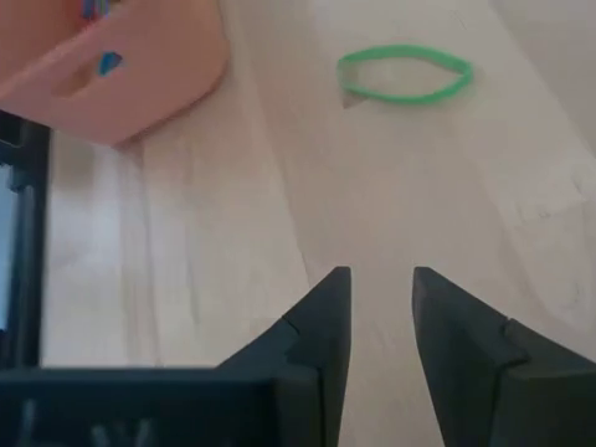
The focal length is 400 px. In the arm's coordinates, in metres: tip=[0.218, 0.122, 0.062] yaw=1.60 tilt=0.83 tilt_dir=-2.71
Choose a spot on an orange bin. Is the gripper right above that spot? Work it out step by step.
Orange bin: pixel (88, 101)
Going straight down, the gripper lands at: (438, 323)
Gap right in the image ≈ -0.181 m
Gap up in the image ≈ 0.128 m
Image right, in the arm's axes = (cos(yaw), sin(yaw)) = (cos(1.60), sin(1.60)) = (-0.029, 1.000)
Image up, in the arm's axes = (-sin(yaw), cos(yaw)) = (-1.000, -0.029)
Move = gap right · image right + gap up · image up = -0.181 · (-0.029, 1.000) + 0.128 · (-1.000, -0.029) = (-0.123, -0.185) m
Target = tip + move = (0.218, 0.122) + (-0.123, -0.185) = (0.095, -0.063) m
Length of the move = √((-0.123)² + (-0.185)²) = 0.222 m
Lined up (within 0.02 m)? 0.222 ≥ 0.02, so no
